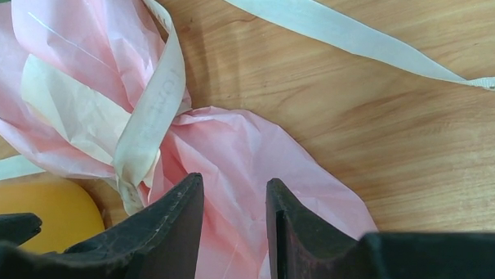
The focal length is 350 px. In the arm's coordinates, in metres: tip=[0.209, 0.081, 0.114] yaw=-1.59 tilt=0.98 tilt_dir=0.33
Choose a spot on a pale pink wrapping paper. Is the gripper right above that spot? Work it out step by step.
Pale pink wrapping paper: pixel (76, 21)
Spot straight below the gripper: (300, 168)
Gap right in the picture ~ -0.152 m
Gap up in the picture ~ 0.105 m
Picture right, in the arm's axes = (cos(yaw), sin(yaw)) = (cos(-1.59), sin(-1.59)) = (-0.019, -1.000)
Picture up, in the arm's axes = (-sin(yaw), cos(yaw)) = (1.000, -0.019)
Move = gap right * picture right + gap up * picture up = -0.152 * (-0.019, -1.000) + 0.105 * (1.000, -0.019) = (0.108, 0.150) m
Goal = tip + move = (0.209, 0.081) + (0.108, 0.150) = (0.317, 0.231) m
Length of the move = sqrt(0.108**2 + 0.150**2) = 0.185 m
Lined up (within 0.02 m)? 0.185 >= 0.02, so no
